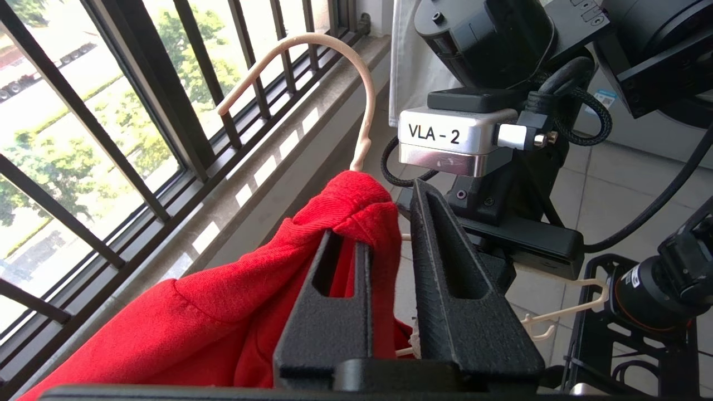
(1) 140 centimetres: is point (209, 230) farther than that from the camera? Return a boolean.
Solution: false
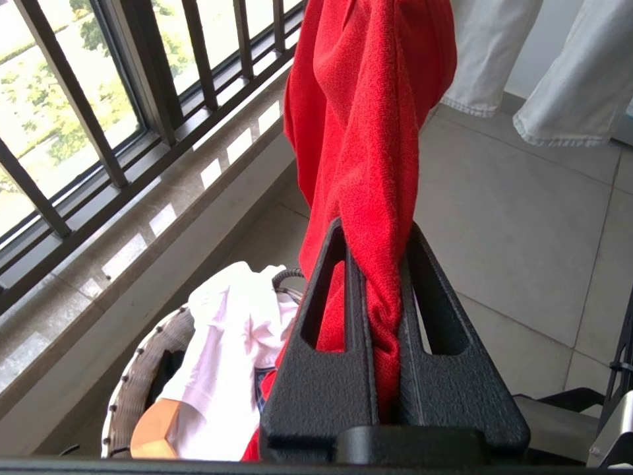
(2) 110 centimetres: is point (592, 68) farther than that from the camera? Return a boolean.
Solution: false
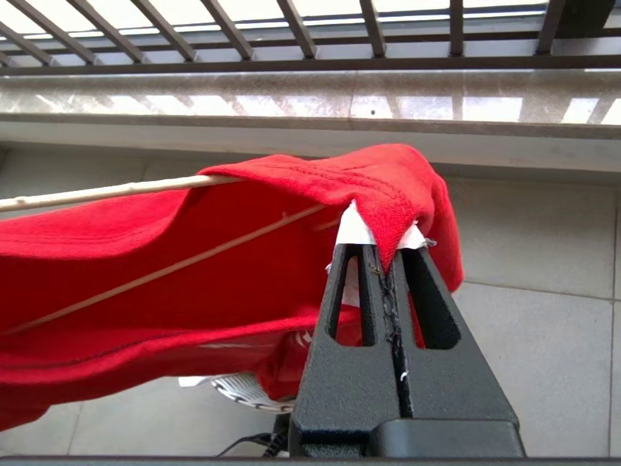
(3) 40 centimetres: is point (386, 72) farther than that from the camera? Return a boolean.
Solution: true
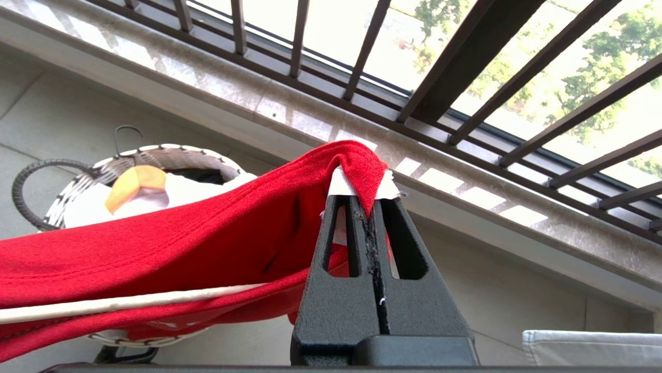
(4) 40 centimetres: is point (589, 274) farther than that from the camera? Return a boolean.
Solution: true
